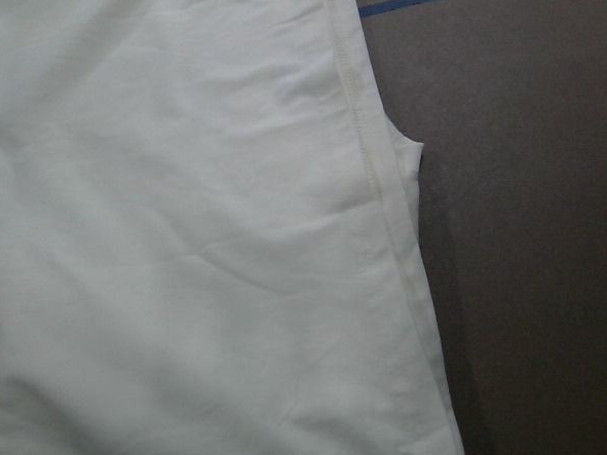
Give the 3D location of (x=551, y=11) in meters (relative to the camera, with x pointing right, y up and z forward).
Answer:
(0.166, 0.145, 0.317)

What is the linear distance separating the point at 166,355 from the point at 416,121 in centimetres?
20.7

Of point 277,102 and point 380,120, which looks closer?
point 380,120

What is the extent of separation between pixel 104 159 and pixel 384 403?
244 mm

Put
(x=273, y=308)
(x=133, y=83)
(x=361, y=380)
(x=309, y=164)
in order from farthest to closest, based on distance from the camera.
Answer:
1. (x=133, y=83)
2. (x=309, y=164)
3. (x=273, y=308)
4. (x=361, y=380)

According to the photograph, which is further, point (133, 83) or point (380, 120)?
point (133, 83)

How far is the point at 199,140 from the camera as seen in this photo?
12.78 inches

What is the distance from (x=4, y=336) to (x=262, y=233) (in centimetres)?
15.7

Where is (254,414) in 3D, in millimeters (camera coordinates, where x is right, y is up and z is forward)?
(-26, -97, 246)

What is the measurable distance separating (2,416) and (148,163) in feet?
0.558

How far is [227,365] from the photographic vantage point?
0.849 feet

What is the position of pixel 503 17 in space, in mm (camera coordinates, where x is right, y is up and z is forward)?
(136, 143, 322)

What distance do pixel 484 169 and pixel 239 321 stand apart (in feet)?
0.551

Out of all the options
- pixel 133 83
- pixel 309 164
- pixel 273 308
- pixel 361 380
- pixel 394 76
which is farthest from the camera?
pixel 133 83

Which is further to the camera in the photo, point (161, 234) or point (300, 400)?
point (161, 234)

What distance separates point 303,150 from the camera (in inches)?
12.03

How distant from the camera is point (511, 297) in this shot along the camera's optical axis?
25.0 cm

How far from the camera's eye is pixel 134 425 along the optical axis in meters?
0.245

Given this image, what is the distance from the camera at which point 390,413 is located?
9.22 inches

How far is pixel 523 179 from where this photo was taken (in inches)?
10.80

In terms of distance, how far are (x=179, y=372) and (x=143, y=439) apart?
36 mm

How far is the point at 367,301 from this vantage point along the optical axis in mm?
258

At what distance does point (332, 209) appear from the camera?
0.284m
